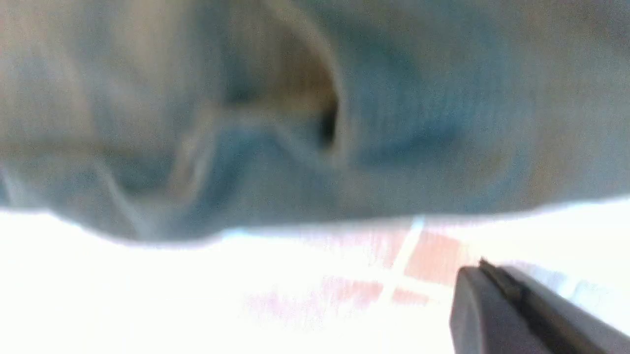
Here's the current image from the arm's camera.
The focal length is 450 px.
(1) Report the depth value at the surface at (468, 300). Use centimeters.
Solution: 9.6
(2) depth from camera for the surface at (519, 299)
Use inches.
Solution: 3.7
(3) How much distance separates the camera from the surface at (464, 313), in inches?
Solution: 3.8
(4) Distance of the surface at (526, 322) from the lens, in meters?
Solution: 0.090
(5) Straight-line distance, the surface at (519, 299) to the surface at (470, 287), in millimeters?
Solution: 10
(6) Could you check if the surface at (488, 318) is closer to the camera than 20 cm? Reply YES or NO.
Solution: YES
